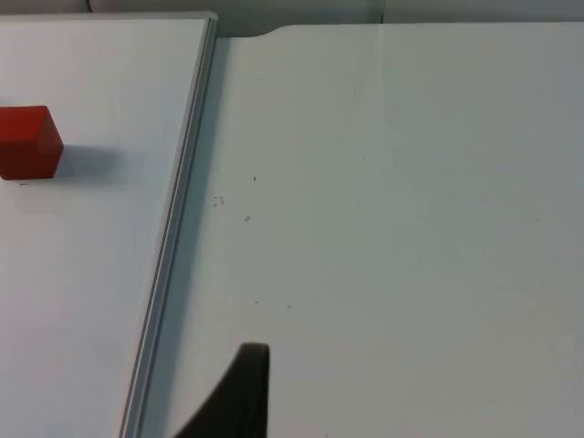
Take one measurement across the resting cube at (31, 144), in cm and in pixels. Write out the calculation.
Physical size ≈ 6.6 cm
Opposite edges: (31, 107), (31, 178)
Size in pixels = 178 - 107 = 71 px
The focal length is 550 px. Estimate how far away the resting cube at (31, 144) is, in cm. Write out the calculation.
Depth = focal length × physical size / size in pixels = 550 × 6.6 / 71 = 51.1 cm
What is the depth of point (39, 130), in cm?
50.9
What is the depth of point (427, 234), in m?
0.50
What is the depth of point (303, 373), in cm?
41.3
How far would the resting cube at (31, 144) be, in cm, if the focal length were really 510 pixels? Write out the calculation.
Depth = focal length × physical size / size in pixels = 510 × 6.6 / 71 = 47.4 cm
